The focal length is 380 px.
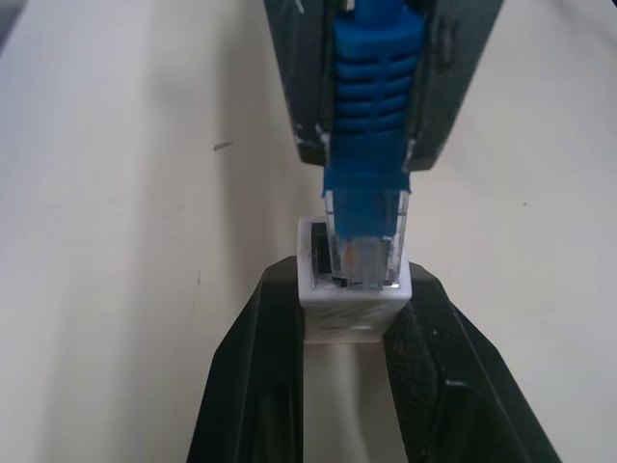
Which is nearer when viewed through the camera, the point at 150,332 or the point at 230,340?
the point at 230,340

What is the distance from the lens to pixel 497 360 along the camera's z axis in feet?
0.206

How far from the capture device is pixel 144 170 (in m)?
0.131

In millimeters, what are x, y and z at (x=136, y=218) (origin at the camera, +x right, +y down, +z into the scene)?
(-55, -5, 120)

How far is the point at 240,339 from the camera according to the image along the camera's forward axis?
0.065 m

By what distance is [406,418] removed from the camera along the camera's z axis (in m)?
0.072

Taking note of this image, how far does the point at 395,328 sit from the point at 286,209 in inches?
2.26

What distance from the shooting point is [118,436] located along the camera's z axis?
89mm

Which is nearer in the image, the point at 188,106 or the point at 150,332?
the point at 150,332

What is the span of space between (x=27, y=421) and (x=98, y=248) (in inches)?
1.87

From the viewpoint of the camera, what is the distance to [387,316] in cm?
7.8

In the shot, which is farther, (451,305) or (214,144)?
(214,144)

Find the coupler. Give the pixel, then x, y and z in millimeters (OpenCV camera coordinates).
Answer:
(354,290), at (8, 11, 69)

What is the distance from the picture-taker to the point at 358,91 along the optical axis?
0.052 meters

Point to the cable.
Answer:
[371,96]

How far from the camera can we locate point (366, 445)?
85 mm

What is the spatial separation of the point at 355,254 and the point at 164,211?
0.261 ft

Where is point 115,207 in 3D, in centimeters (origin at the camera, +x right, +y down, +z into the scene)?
(-6.3, -0.8, 12.2)
